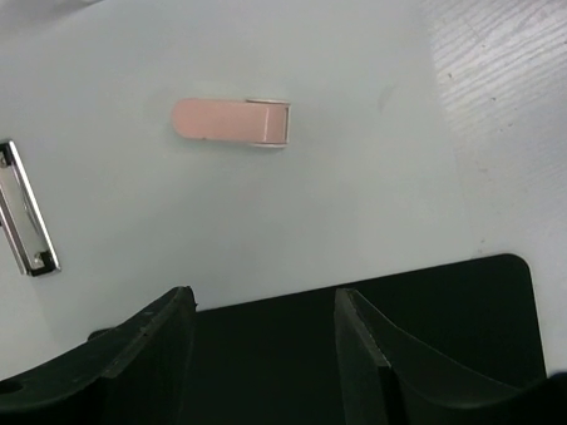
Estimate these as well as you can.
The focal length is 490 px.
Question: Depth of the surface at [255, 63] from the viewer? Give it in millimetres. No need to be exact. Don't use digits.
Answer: Three hundred millimetres.

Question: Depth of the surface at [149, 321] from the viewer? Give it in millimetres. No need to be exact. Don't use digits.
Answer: One hundred eleven millimetres.

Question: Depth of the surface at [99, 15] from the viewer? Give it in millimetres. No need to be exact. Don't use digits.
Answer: Three hundred eleven millimetres.

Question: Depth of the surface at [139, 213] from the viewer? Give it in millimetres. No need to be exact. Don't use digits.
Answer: Three hundred thirty-two millimetres.

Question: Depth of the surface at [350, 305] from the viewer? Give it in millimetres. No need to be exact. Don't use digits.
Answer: One hundred twenty-five millimetres.

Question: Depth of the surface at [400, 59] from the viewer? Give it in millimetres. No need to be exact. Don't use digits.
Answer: Two hundred eighty-six millimetres.

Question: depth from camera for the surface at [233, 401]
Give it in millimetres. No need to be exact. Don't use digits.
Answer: Three hundred forty-seven millimetres.

